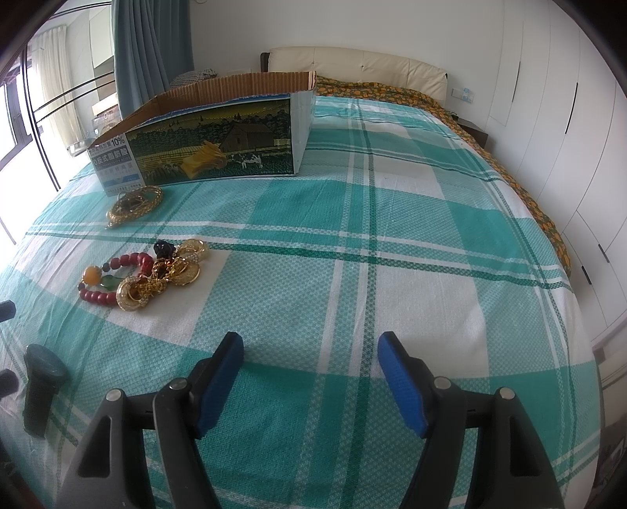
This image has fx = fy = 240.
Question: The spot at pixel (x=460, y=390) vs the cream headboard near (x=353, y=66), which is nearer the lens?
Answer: Going with the spot at pixel (x=460, y=390).

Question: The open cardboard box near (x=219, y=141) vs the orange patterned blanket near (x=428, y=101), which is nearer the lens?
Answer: Going with the open cardboard box.

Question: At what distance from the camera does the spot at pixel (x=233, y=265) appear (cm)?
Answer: It's roughly 15.6cm from the lens.

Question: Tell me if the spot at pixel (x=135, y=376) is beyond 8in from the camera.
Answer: No

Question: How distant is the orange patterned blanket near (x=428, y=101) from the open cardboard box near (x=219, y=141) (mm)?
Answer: They're about 2202mm apart.

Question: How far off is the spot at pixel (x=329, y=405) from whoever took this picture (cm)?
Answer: It's roughly 10.1cm from the lens.

